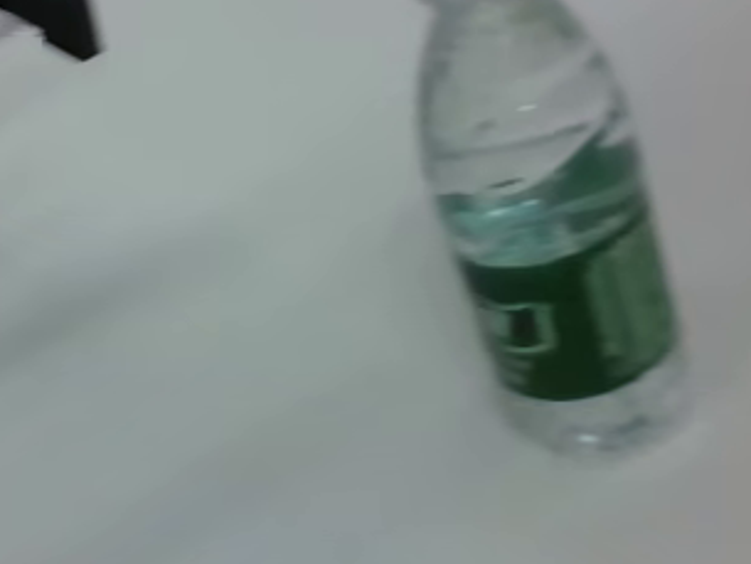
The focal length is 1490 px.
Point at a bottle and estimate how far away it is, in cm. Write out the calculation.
Position in the image: (525, 129)
Endpoints: (437, 196), (637, 144)
Apparent size = sqrt((637 - 437)**2 + (196 - 144)**2) = 207 px
True size ~ 5.6 cm
Depth = focal length * true size / apparent size = 1490 * 5.6 / 207 = 40.3 cm
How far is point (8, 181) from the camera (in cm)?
76.1
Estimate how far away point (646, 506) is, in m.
0.445
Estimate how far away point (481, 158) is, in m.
0.406
